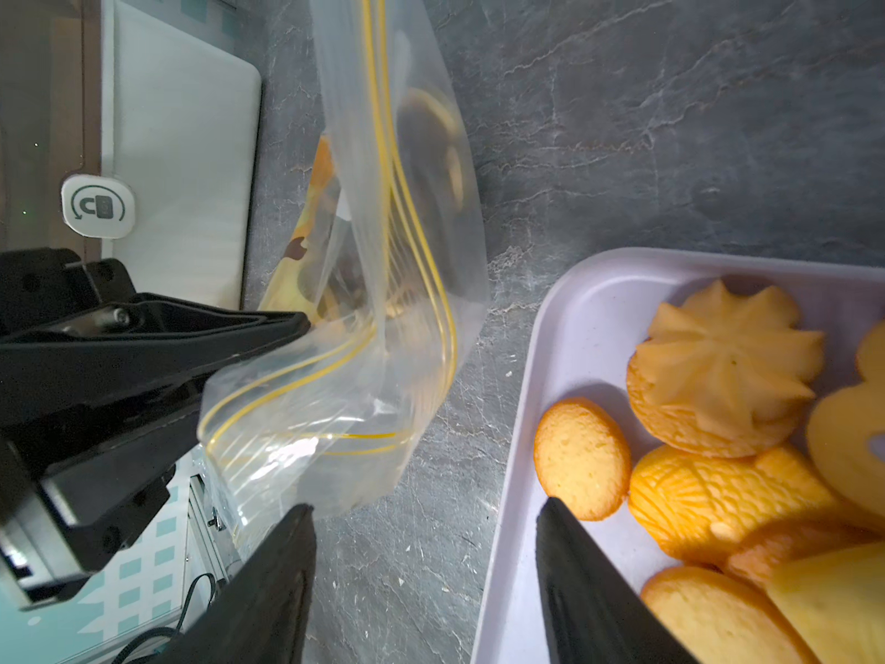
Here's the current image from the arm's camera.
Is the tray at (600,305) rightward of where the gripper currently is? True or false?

True

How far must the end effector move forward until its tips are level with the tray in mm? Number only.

71

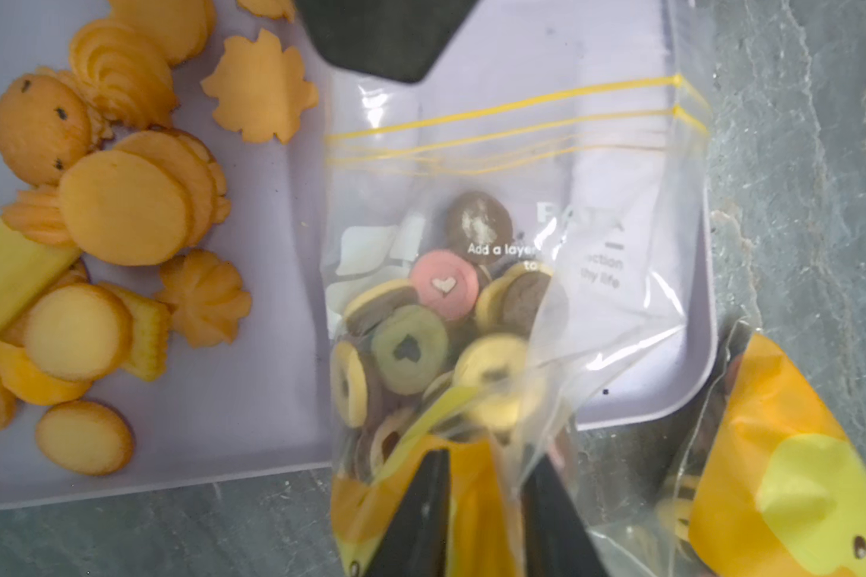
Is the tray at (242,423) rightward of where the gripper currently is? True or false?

False

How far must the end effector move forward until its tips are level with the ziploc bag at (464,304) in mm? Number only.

66

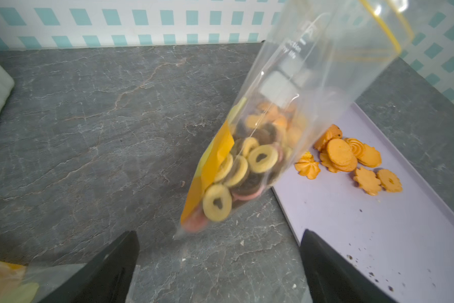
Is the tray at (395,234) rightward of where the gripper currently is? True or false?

True

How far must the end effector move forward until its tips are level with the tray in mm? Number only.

108

